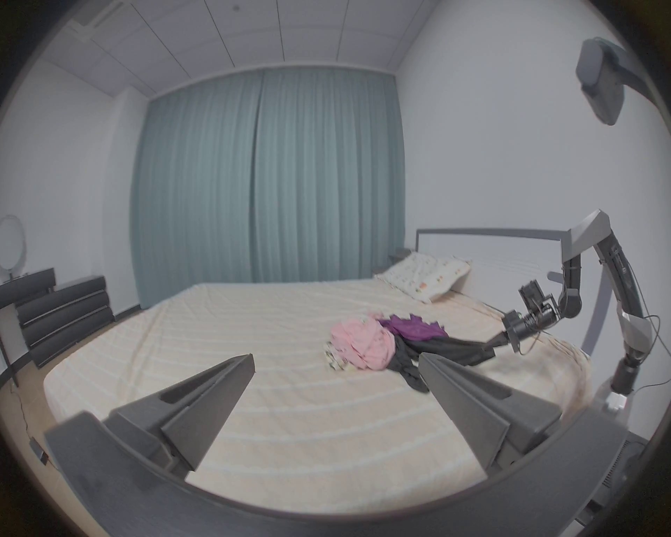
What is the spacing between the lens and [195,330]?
0.66 m

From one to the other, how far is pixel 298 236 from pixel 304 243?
0.298 ft

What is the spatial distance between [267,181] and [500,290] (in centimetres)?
203.0

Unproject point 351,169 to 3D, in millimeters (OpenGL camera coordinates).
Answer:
(169, 1012, -1716)

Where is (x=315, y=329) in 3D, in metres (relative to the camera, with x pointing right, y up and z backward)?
(-0.083, -0.260, -0.747)

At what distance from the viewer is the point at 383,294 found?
117.6 centimetres

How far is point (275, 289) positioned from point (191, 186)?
4.980ft

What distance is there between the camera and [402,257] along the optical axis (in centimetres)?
174.6

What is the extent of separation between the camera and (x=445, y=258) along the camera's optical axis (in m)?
1.12

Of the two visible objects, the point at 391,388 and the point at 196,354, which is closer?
the point at 391,388

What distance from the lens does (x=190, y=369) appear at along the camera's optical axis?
0.43 meters

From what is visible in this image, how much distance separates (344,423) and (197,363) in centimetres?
49.8

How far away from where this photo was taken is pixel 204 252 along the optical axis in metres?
1.67

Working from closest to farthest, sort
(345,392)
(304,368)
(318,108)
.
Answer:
(345,392) < (304,368) < (318,108)

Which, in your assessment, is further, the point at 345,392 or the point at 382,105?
the point at 382,105

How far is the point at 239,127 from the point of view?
1490 mm

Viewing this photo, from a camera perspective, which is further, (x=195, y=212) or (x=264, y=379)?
(x=195, y=212)

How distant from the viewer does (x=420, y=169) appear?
4.844 feet

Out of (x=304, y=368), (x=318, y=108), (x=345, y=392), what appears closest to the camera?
(x=345, y=392)

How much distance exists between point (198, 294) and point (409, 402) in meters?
1.42

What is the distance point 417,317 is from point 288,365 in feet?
1.85

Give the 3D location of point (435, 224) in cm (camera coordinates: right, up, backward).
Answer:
(82.8, 35.9, -134.4)

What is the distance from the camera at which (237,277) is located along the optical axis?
1.75m
